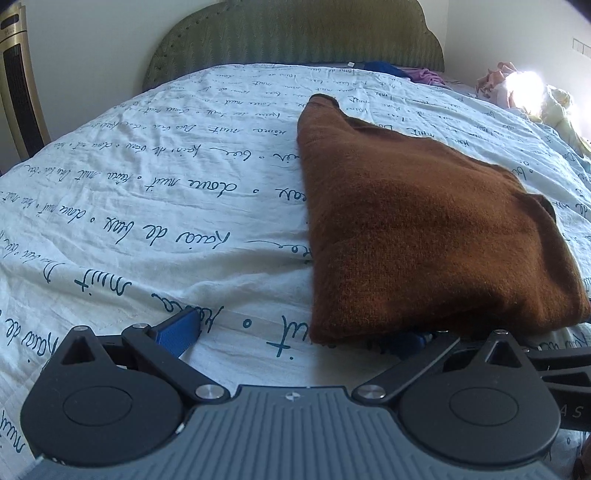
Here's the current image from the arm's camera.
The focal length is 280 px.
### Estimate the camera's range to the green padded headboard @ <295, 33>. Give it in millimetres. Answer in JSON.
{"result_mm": 988}

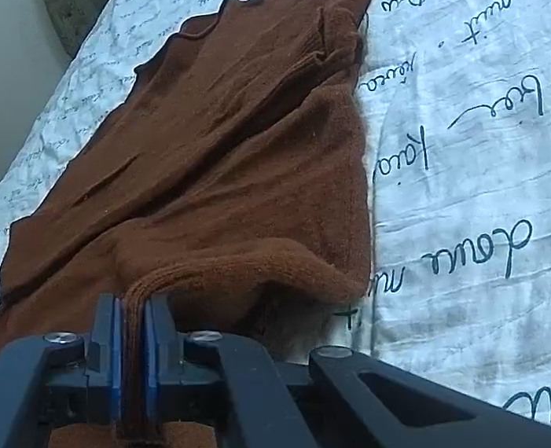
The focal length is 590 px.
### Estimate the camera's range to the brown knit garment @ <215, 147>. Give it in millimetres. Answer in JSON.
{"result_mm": 395}

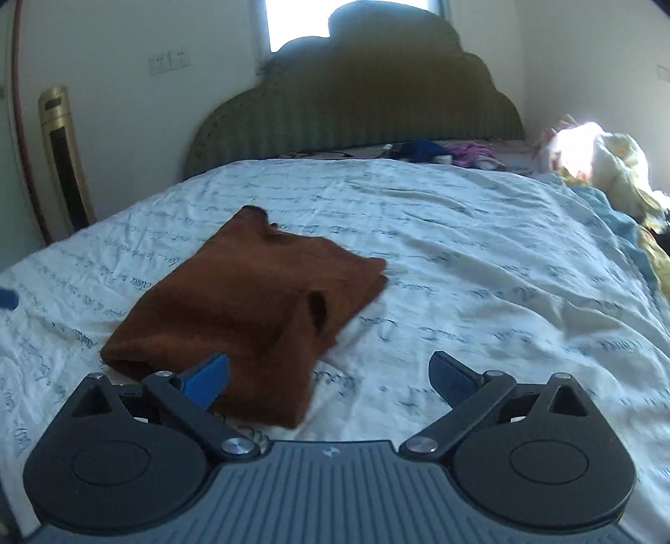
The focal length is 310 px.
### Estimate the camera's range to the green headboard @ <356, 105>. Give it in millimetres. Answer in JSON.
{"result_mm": 1283}

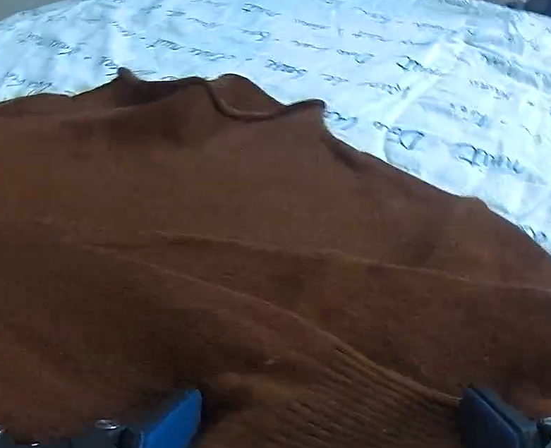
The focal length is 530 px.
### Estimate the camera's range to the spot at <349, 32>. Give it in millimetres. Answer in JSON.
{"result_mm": 494}

